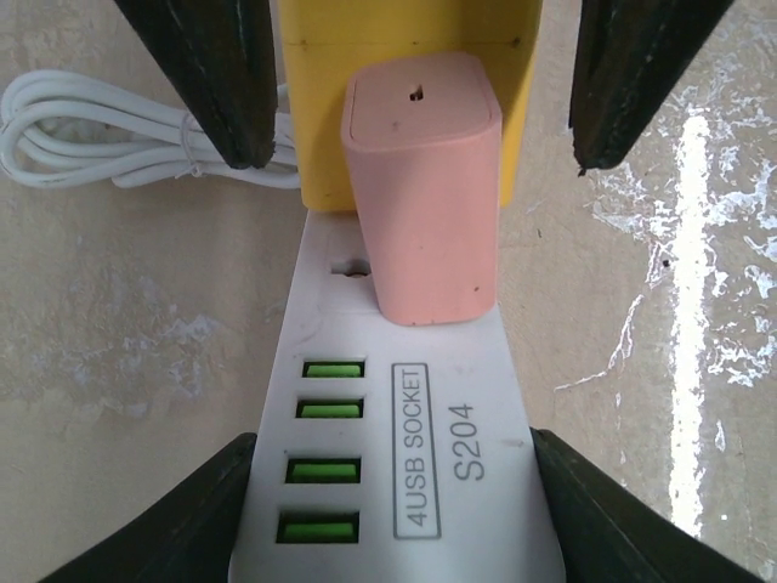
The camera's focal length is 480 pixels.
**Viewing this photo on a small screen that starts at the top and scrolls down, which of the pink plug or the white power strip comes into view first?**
The pink plug.

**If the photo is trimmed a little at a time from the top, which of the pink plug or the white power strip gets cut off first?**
The pink plug.

